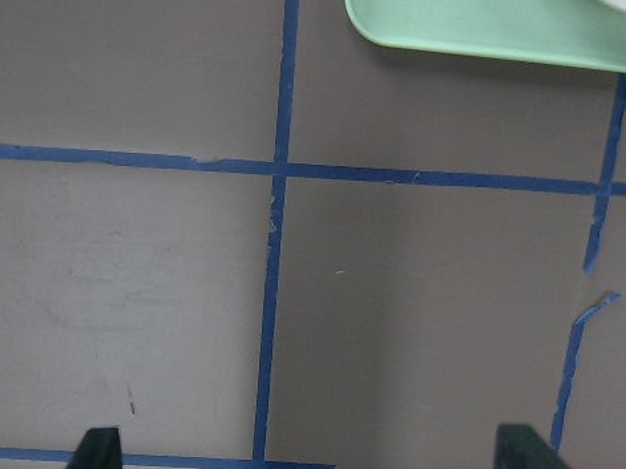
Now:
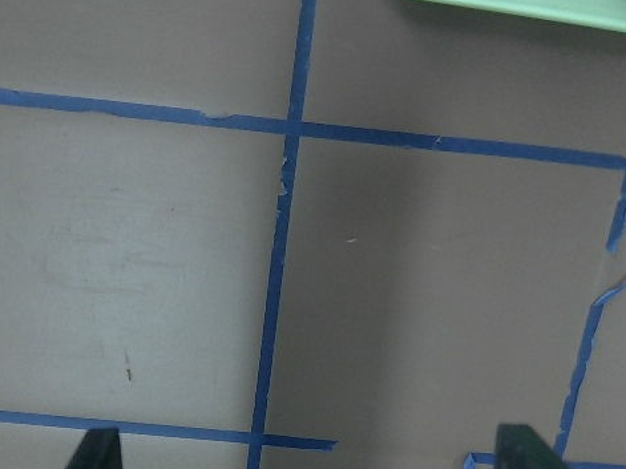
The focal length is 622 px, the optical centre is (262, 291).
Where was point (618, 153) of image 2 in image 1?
[588, 179]
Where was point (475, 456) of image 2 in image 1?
out of view
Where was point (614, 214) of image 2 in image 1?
[589, 237]
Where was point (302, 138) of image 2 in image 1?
[289, 178]
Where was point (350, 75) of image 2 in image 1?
[331, 117]
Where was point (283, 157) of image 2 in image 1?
[272, 196]
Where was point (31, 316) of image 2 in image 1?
[36, 357]
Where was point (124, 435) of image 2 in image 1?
[128, 466]
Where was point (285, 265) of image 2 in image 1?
[277, 298]
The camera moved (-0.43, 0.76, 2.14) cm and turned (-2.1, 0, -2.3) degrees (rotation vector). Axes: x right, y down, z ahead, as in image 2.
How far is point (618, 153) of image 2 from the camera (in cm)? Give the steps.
In image 1: (588, 179)
Lens distortion: small
With the camera's turn undone = (588, 179) rotated by (2.1, 0, 2.3) degrees = (595, 169)
Shift in x = 595 - 618 = -23 px
Pixels from centre = 595 - 262 = 333 px
Depth = (focal length * move right - pixels from centre * move ahead) / shift = (622 * (-0.43) - 333 * 2.14) / (-23) = (-267.46 - 712.62) / (-23) = -980.08 / (-23) = 42.6 cm
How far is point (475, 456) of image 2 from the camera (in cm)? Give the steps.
In image 1: out of view, so can't triangulate
Depth: about 49.1 cm
